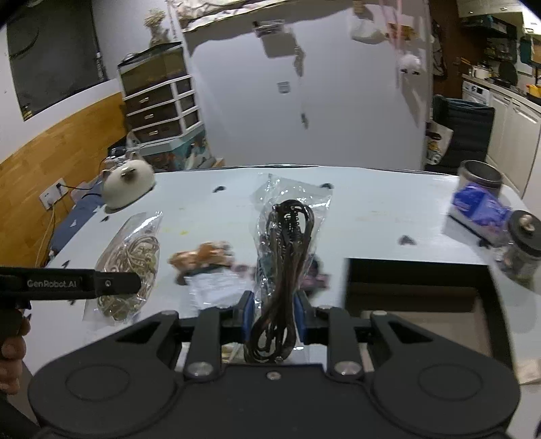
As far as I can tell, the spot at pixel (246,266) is 15.8 inches from the camera.
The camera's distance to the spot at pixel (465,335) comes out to 9.2 inches.
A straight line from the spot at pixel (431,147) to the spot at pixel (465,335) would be 44.6 inches long.
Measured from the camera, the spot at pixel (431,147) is 41.2 inches away.
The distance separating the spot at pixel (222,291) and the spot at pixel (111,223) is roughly 18.1 inches.
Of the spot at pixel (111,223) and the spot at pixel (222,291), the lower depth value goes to the spot at pixel (222,291).
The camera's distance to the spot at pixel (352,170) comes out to 23.1 inches.
